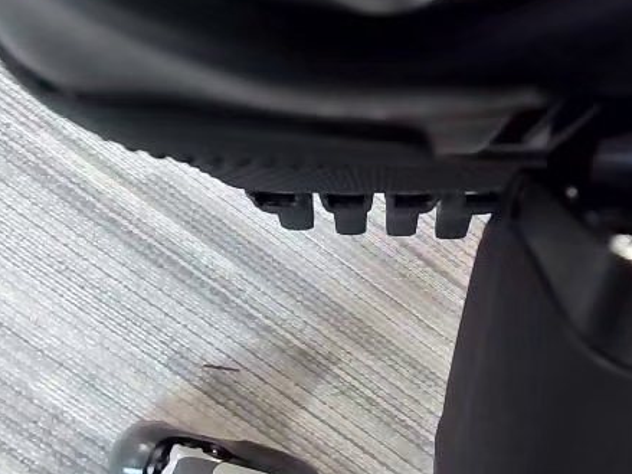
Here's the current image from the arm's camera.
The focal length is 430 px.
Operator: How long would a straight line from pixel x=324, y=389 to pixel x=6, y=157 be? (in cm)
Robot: 37.8 centimetres
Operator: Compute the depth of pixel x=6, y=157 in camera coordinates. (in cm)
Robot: 45.9 centimetres
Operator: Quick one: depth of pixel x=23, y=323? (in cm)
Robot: 42.4 centimetres
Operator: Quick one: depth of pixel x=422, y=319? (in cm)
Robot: 46.7 centimetres
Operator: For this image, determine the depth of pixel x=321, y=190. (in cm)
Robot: 7.8 centimetres
